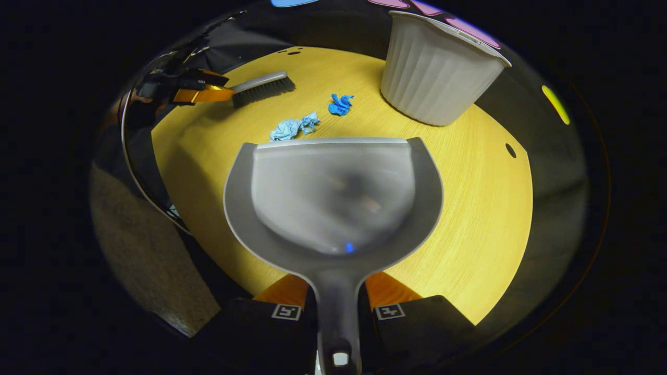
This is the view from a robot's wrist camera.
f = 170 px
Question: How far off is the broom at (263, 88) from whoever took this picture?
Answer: Close to 282mm.

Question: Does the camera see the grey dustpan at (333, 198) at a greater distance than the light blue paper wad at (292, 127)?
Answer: no

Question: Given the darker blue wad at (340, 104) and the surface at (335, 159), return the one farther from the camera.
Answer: The darker blue wad at (340, 104), by depth.

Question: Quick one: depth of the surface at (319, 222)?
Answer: 158mm or so.

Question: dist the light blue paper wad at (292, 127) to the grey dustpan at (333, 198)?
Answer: My estimate is 164mm.

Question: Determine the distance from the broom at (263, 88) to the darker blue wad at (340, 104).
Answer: Straight line: 192mm.

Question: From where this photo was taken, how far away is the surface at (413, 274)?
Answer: Depth: 187mm.

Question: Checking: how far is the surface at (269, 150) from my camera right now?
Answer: The surface at (269, 150) sits about 173mm away.

